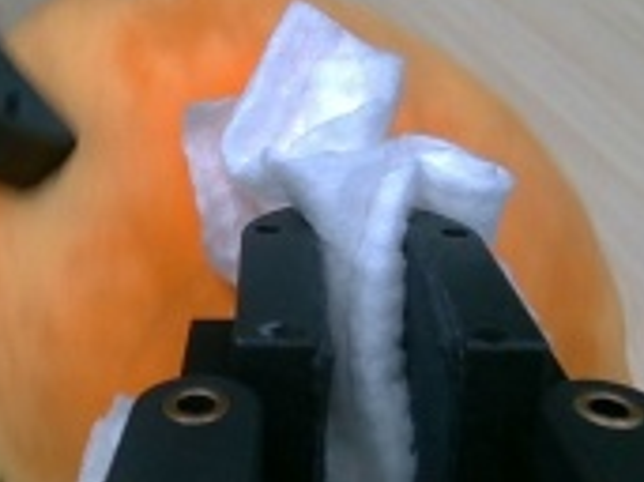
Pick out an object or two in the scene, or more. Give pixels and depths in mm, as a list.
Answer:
- plush (80, 257): 108 mm
- crumpled white wipe (322, 122): 116 mm

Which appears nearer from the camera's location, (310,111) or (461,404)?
(461,404)

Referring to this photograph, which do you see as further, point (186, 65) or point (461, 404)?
point (186, 65)

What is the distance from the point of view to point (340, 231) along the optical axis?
9.8 centimetres

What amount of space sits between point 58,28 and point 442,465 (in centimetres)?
10.2

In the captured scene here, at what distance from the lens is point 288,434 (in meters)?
0.074

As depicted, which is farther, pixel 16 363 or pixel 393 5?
pixel 393 5

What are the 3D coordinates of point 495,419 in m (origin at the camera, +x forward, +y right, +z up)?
(0.074, 0.015, -0.016)

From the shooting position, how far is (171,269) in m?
0.105

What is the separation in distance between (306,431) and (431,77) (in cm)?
9.0

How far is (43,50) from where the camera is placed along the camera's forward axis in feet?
0.452

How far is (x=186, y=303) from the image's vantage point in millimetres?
104

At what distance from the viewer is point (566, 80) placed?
0.294 m

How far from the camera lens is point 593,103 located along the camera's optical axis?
287 mm

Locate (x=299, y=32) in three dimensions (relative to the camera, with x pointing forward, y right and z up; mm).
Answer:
(128, -4, 33)

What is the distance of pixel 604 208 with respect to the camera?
25.5 cm

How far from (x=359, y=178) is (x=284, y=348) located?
3.7 cm

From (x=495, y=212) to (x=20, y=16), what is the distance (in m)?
0.233
